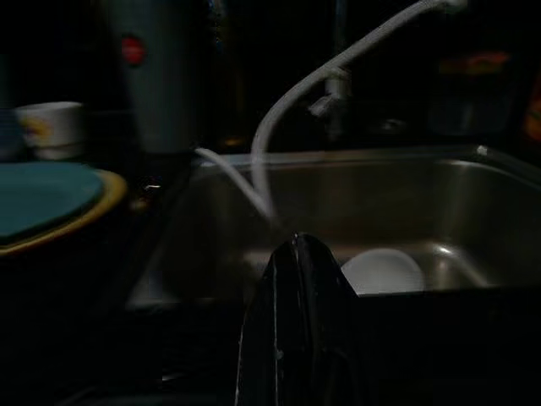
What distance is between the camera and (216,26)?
1.635 ft

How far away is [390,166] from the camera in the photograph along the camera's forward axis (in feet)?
1.84

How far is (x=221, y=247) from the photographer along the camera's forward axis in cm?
55.8

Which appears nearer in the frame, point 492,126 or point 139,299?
point 139,299

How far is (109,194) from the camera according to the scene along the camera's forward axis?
0.34 m

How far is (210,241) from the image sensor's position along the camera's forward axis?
0.53 m

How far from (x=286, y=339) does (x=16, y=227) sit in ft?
1.03

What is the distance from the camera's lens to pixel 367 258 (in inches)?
20.32

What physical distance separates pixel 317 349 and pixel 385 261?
47.1 cm

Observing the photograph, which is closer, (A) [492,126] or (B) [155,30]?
(B) [155,30]

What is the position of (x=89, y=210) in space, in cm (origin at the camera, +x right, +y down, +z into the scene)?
(-16.0, 1.0, 30.8)

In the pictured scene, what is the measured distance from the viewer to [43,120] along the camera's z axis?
502mm

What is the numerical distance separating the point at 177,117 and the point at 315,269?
0.47 meters

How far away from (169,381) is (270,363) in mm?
133

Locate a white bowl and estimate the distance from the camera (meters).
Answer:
(383, 270), 0.499 meters

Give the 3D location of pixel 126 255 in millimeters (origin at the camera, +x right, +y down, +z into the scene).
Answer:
(-116, 47, 283)

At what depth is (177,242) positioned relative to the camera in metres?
0.39

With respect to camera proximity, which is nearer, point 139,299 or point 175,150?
point 139,299
